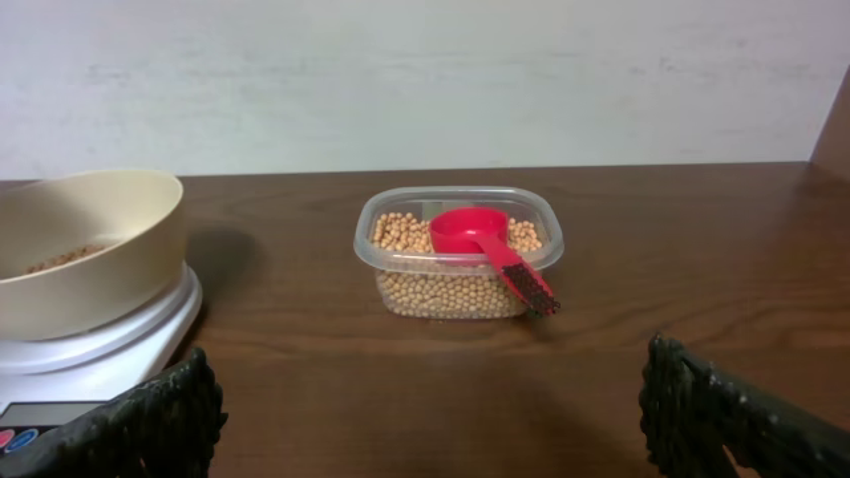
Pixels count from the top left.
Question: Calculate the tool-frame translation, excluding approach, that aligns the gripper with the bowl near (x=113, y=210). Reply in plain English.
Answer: The alignment correction needed for the bowl near (x=113, y=210) in the gripper's own frame is 10.7 in left and 2.5 in down.

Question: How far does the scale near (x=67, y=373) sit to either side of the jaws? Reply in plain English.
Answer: To line the gripper up with the scale, it needs to move 9.3 in left.

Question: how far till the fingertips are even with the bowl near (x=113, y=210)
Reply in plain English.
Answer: In the gripper's forward direction, the gap from the tips to the bowl near (x=113, y=210) measures 10.9 in.

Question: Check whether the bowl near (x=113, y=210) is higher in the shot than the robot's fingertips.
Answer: Yes.

